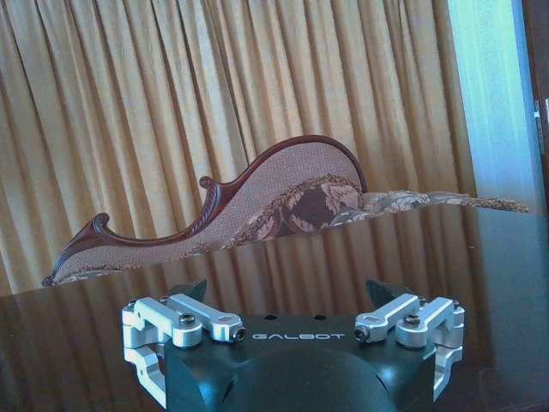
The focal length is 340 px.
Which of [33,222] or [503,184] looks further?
[33,222]

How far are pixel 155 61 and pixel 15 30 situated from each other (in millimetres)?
848

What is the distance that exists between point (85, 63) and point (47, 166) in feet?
2.32

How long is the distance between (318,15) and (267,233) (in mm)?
1635

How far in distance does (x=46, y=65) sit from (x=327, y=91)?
70.99 inches

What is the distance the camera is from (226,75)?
2186 mm

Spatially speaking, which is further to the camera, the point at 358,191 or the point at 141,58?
the point at 141,58

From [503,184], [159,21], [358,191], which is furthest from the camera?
[159,21]

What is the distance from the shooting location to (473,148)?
1.92m

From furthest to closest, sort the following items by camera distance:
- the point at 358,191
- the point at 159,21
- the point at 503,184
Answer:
the point at 159,21 → the point at 503,184 → the point at 358,191

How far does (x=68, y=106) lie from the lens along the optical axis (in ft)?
6.98

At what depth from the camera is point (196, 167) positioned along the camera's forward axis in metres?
2.20

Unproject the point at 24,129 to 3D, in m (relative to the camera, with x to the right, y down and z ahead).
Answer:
(-1.555, -0.504, 2.105)

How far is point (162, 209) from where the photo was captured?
221.0 centimetres

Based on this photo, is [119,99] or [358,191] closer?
[358,191]

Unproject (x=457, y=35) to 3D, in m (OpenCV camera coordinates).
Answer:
(1.035, -0.960, 1.844)

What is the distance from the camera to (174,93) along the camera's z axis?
2.16 m

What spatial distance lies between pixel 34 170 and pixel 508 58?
272.4 cm

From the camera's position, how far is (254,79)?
2232 millimetres

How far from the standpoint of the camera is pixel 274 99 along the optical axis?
2.26 metres

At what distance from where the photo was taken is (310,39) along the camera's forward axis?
2248mm

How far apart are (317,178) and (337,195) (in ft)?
0.38

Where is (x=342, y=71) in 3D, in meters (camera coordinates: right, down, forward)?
(0.487, -0.927, 2.264)
